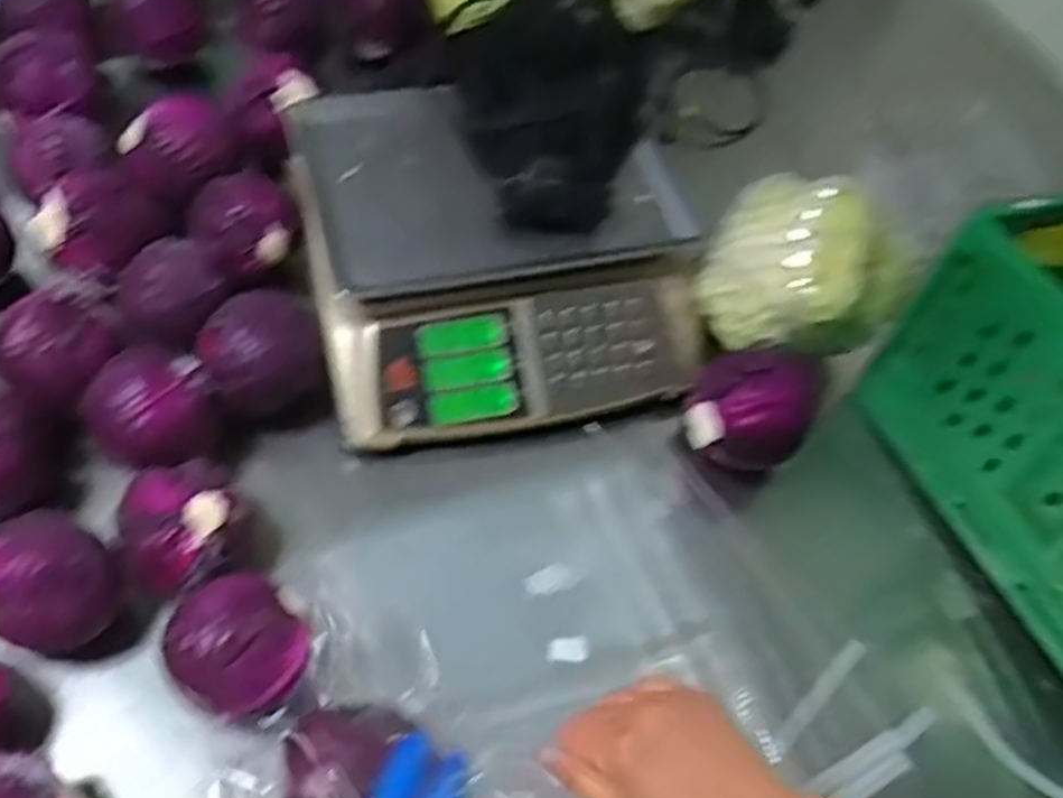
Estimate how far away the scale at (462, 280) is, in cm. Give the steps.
Edge pixels: (308, 267), (695, 267)
Actual size ≈ 32.5 cm
Size in the image = 695 - 308 = 387 px
Focal length ≈ 880 px
Depth = focal length × actual size / size in the image = 880 × 32.5 / 387 = 73.9 cm
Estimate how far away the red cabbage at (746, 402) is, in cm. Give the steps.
Edge pixels: (684, 409), (819, 409)
Actual size ≈ 10.4 cm
Size in the image = 819 - 684 = 135 px
Depth = focal length × actual size / size in the image = 880 × 10.4 / 135 = 67.8 cm
